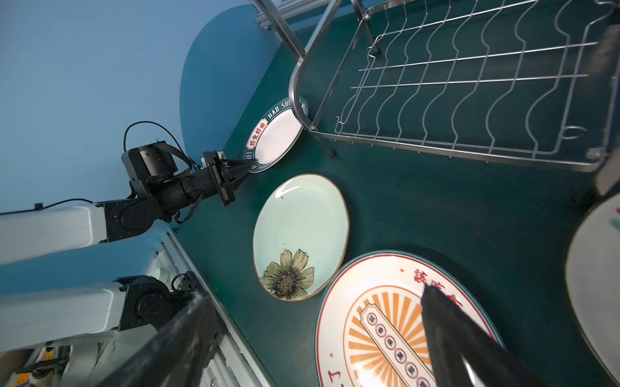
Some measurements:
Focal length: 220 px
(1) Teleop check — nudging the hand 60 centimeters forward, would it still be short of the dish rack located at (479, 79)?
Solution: No.
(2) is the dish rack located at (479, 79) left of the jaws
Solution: No.
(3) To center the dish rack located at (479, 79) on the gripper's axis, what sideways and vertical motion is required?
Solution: 23.4 centimeters to the right, 7.0 centimeters up.
